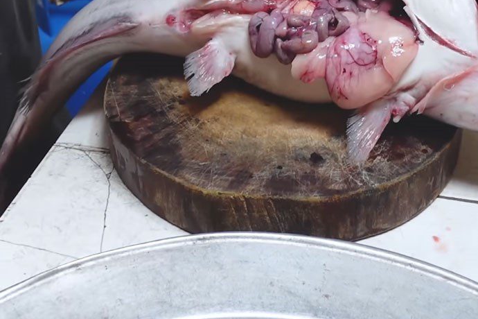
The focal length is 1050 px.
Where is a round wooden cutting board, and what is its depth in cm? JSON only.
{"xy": [262, 157], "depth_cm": 85.5}
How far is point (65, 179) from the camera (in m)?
0.894
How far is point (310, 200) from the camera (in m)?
0.821
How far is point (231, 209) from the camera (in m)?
0.830
